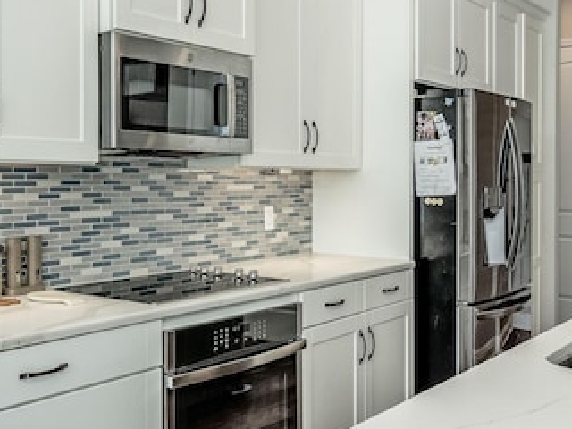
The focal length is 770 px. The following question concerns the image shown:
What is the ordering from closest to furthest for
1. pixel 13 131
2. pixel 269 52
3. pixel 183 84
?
pixel 13 131
pixel 183 84
pixel 269 52

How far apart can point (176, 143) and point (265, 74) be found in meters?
0.68

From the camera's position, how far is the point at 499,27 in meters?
4.46

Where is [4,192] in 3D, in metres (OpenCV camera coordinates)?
(-0.91, -0.07, 2.52)

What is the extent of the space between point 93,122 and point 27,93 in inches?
9.5

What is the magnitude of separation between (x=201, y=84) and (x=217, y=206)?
0.76 metres

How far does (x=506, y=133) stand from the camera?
391 centimetres

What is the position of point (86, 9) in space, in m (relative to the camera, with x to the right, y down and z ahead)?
(-0.62, -0.64, 2.40)

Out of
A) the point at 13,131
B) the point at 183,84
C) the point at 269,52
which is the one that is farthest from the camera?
the point at 269,52

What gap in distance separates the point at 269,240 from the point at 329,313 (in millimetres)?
705

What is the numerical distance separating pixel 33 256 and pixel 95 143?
1.43 ft

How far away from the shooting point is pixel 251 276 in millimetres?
2994

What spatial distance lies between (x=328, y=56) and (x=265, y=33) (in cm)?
48

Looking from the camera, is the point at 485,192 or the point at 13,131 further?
the point at 485,192

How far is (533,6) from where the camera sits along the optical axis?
16.0ft

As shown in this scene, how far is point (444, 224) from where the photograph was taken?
3.58m

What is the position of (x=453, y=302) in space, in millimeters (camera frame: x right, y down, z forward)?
(781, 411, 3620)

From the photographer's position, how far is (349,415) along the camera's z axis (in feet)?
10.6

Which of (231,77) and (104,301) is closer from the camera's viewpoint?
(104,301)

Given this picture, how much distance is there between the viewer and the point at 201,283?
113 inches

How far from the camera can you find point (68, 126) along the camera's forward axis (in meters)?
2.36

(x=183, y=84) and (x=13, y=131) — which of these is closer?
(x=13, y=131)

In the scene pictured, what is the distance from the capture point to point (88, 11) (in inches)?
94.7
